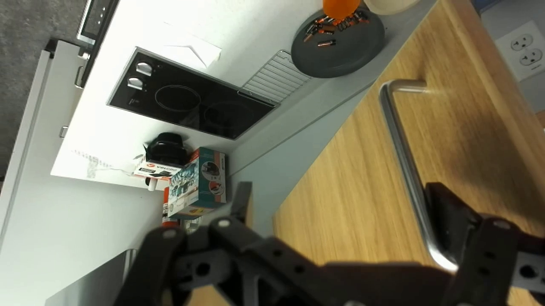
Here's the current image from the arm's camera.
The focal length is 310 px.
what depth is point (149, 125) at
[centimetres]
I'd say 117.0 cm.
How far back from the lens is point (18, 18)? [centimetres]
Its depth is about 171.2 cm.
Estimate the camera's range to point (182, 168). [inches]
Close to 54.9 in.
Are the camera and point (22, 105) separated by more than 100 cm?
yes
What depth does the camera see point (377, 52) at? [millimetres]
Point (377, 52) sits about 893 mm away.
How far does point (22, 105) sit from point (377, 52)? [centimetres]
They're about 261.3 cm apart.
